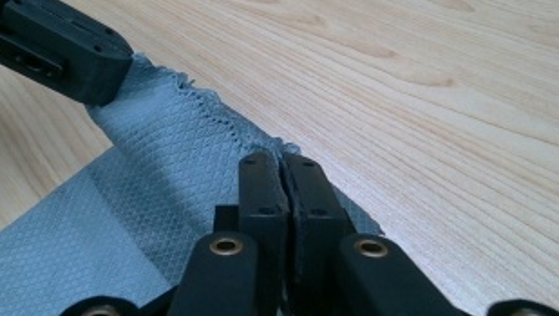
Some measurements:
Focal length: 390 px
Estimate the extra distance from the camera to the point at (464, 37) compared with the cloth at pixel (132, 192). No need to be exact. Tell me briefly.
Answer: Just about 51 millimetres.
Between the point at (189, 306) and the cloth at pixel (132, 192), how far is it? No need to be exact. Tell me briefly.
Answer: Approximately 125 millimetres.
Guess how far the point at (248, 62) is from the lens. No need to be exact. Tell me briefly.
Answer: Roughly 219 millimetres.
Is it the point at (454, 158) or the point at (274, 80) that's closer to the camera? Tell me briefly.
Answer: Pretty sure it's the point at (454, 158).
